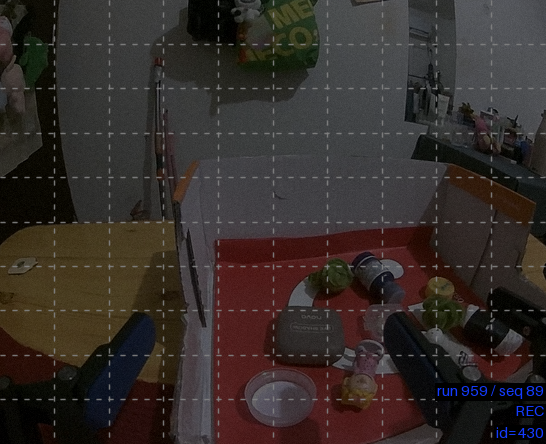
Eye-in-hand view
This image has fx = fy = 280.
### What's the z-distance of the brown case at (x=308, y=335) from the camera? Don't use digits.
seventeen centimetres

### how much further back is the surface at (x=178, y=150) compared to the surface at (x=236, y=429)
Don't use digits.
one hundred four centimetres

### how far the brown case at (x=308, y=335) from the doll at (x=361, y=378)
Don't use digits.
five centimetres

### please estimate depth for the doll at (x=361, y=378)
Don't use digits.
fourteen centimetres

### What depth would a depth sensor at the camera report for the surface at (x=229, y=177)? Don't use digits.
twenty-five centimetres

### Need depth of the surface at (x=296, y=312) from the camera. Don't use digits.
nineteen centimetres

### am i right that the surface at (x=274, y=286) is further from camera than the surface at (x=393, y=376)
yes

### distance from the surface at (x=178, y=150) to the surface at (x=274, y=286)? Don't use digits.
one hundred eight centimetres

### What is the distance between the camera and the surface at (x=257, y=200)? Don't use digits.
twenty-six centimetres

